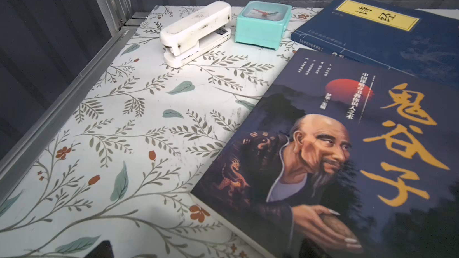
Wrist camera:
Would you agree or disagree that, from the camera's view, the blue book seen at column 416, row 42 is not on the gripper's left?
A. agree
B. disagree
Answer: A. agree
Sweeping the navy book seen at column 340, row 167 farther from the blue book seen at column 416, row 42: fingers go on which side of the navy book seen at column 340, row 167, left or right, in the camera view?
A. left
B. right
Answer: B. right
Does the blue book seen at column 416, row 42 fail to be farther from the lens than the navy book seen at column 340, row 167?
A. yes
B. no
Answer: B. no
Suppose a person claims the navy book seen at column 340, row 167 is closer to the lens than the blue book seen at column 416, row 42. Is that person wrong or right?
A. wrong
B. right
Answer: B. right
